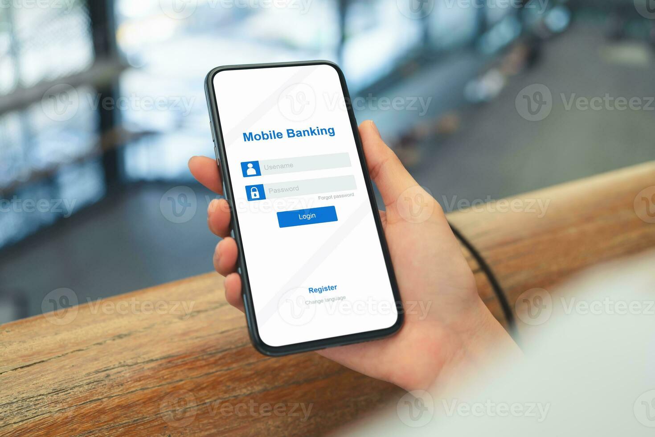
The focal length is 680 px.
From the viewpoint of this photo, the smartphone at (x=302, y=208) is 36.7 cm away.
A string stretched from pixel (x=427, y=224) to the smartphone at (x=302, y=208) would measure 6.8 cm.
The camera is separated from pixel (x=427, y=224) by 35.9 cm.
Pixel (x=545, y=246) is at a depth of 38.5 cm.
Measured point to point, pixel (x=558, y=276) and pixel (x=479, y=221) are 5.4 cm apart.
